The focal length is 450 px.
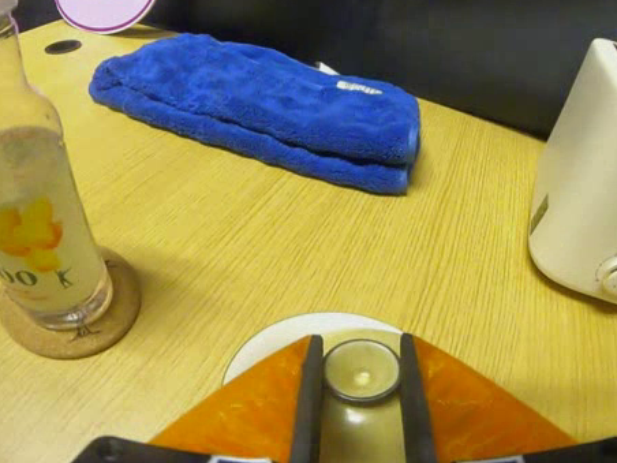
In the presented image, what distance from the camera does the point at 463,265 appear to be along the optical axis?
0.299 metres

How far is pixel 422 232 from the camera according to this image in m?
0.324

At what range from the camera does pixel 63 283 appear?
0.636 ft

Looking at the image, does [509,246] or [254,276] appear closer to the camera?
[254,276]

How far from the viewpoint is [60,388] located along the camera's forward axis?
0.648ft

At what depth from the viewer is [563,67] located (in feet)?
1.297

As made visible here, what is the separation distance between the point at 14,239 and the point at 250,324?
14.0 centimetres

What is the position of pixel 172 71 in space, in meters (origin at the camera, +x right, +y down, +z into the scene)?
(-0.142, -0.176, 0.404)

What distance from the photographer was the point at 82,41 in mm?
542

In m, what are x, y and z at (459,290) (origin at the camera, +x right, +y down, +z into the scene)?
(0.098, 0.047, 0.280)

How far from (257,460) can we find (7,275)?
0.539 ft

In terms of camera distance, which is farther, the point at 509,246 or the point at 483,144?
the point at 483,144

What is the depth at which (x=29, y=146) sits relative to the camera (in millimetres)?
148

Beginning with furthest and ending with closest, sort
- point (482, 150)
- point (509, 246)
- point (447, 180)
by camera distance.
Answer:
1. point (482, 150)
2. point (447, 180)
3. point (509, 246)

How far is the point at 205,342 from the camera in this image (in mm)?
238

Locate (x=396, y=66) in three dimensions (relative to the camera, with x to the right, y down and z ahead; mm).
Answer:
(106, -229, 498)

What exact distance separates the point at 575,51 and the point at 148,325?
0.492 meters

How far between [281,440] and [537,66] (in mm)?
485

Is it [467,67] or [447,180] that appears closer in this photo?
[447,180]

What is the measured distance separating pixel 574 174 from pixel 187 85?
0.352 meters

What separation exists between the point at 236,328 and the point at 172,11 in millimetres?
579

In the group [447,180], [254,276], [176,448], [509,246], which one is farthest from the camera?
[447,180]

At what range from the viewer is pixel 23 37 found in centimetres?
54.7
